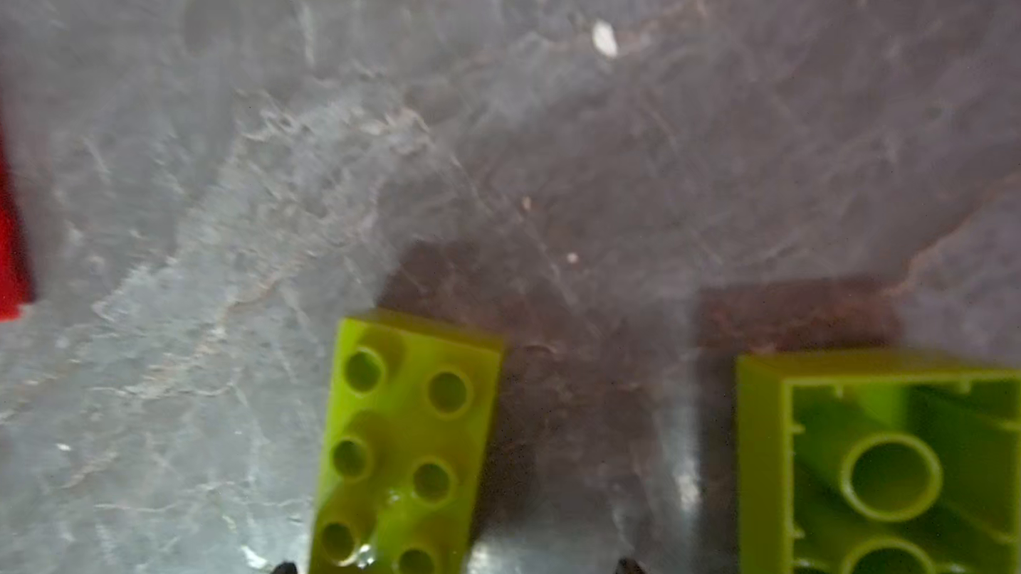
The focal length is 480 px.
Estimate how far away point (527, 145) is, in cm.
9.9
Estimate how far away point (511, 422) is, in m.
0.106
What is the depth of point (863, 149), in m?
0.087
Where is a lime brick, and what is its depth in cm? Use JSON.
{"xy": [417, 373], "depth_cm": 8.9}
